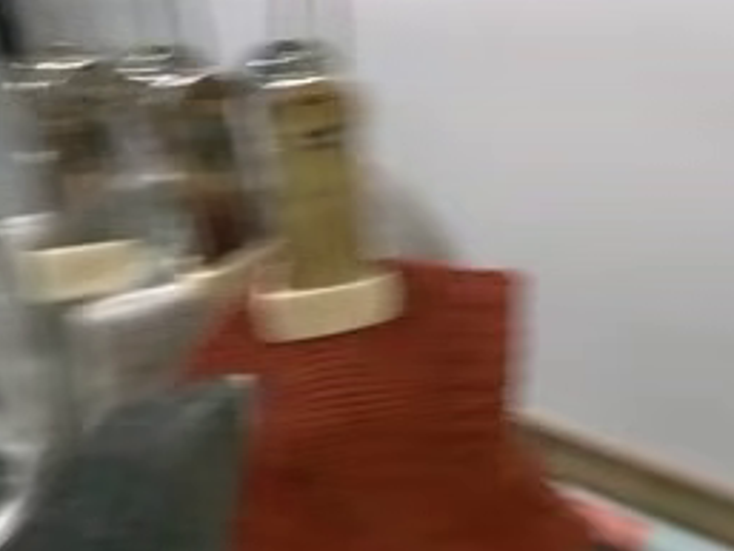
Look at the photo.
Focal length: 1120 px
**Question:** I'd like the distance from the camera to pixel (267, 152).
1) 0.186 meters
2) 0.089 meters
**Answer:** 1

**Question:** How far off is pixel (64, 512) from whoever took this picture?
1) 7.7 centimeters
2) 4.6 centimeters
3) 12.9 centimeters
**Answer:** 1

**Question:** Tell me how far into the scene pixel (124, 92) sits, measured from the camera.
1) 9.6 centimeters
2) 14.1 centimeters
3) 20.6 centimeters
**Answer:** 3

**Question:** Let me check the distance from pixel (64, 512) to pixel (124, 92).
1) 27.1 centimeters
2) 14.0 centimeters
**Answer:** 2

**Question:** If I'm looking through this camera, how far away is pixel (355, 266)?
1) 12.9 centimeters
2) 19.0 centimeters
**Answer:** 2

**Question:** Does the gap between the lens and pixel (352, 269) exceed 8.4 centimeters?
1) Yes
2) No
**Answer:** 1

